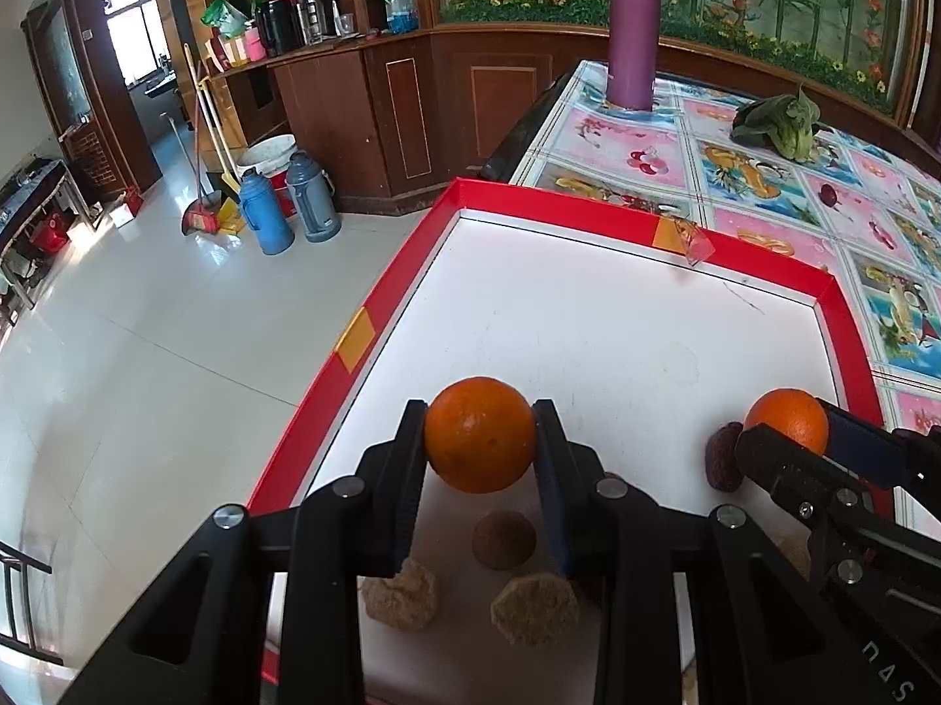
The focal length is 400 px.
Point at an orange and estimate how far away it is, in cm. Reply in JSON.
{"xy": [479, 428], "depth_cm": 9.9}
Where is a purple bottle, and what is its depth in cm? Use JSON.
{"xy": [639, 71], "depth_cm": 39.6}
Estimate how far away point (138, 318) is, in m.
1.34
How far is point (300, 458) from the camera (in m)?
0.14
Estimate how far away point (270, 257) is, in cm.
150.6
